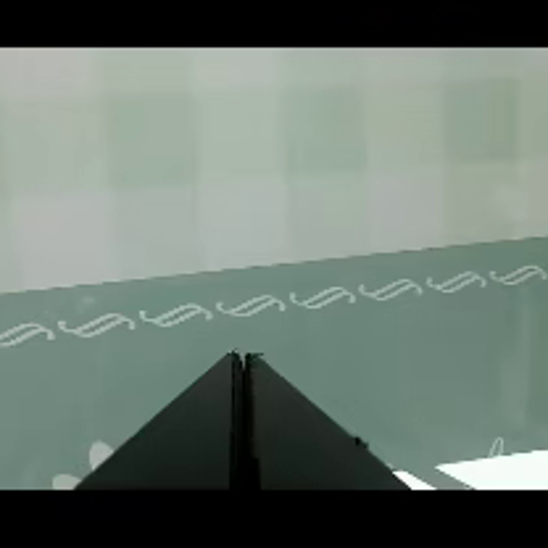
Q: Estimate depth: the point at 412,320. Answer in cm.
A: Depth: 31.4 centimeters.
Q: Roughly how far is the point at 117,372 from the point at 470,96 in the actual scene? Answer in cm.
A: They're about 20.7 centimeters apart.
Q: depth of the point at 98,430
Answer in cm.
A: Approximately 28.4 centimeters.
